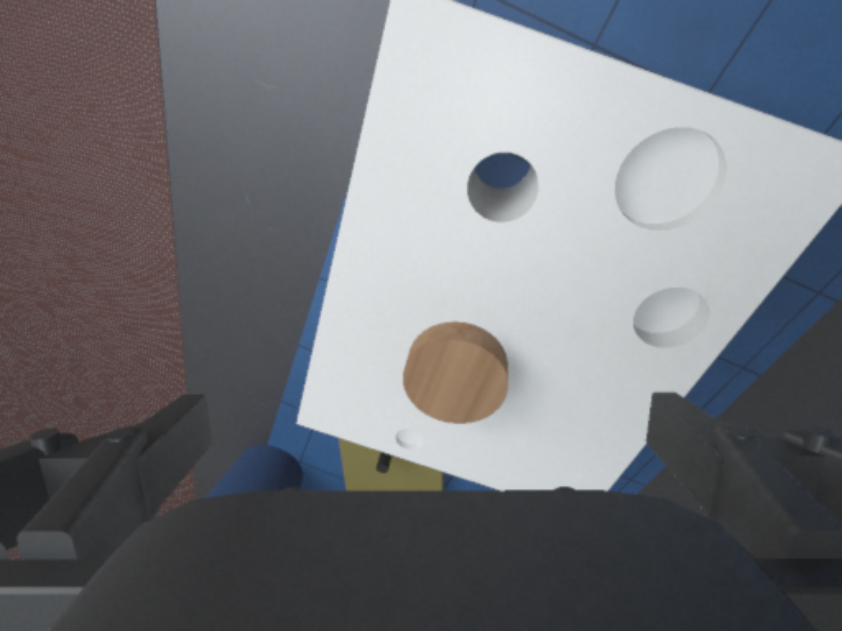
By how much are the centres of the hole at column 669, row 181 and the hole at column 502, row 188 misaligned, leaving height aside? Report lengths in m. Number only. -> 0.05
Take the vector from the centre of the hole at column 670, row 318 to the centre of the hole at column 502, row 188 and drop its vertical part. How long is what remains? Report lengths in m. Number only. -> 0.08
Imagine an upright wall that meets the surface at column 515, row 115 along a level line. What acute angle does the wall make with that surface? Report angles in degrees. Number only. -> 90
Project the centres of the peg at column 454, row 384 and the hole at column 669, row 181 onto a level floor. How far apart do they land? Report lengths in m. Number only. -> 0.10
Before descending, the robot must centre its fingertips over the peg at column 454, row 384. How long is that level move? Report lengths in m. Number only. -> 0.04
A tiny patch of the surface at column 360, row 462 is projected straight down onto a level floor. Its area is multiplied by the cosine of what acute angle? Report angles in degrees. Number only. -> 0
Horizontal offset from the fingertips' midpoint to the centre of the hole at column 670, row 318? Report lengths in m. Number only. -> 0.08
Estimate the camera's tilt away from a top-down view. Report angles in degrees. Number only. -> 32
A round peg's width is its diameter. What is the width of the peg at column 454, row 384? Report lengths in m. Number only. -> 0.04
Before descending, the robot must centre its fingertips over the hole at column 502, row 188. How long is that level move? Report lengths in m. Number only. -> 0.04
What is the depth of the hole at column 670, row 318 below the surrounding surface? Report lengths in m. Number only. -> 0.01
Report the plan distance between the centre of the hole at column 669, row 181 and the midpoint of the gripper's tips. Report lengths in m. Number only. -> 0.08
